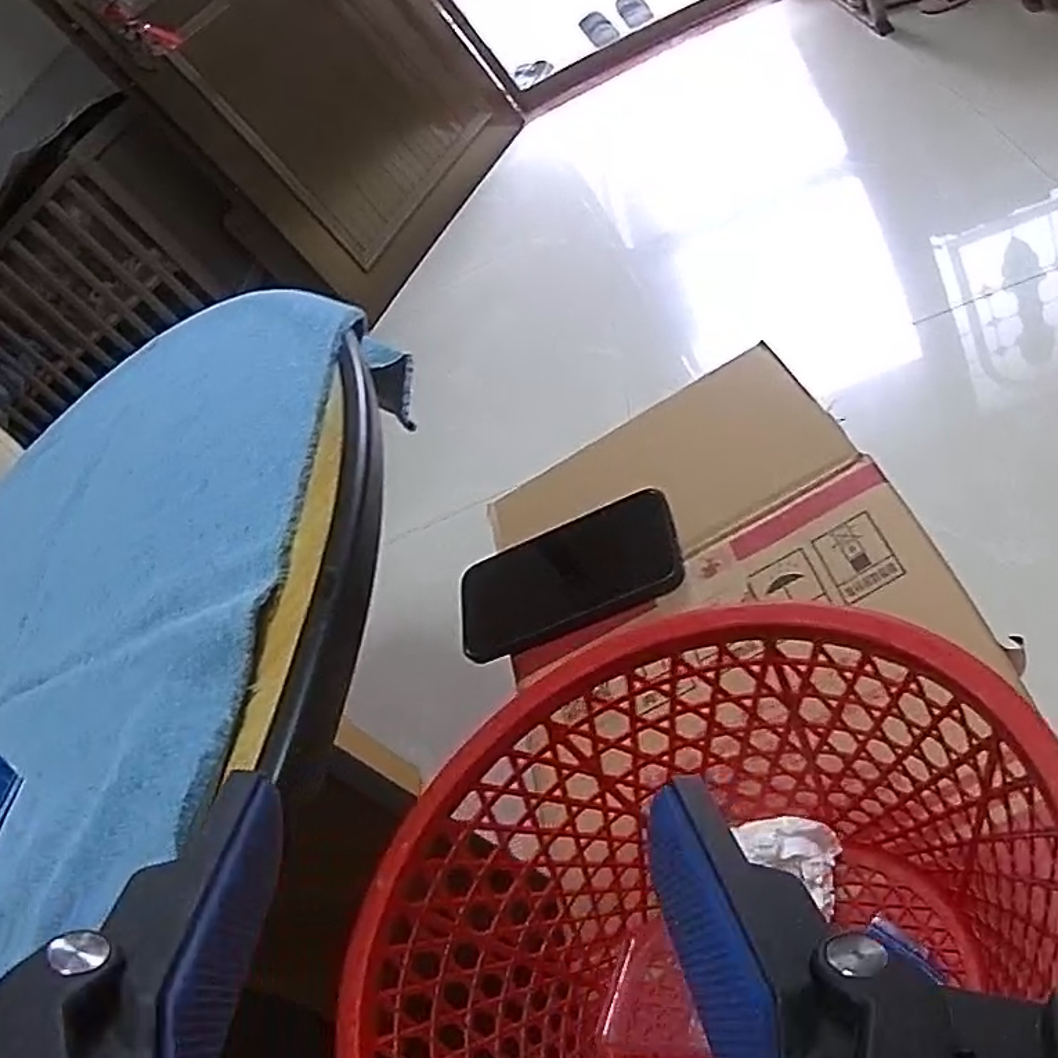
If this photo were rotated 90 degrees counterclockwise, would the cardboard box at pixel [798, 475] end up nearer the bottom or top? top
Would rotating the camera to the left push the cardboard box at pixel [798, 475] further from the centre of view? yes
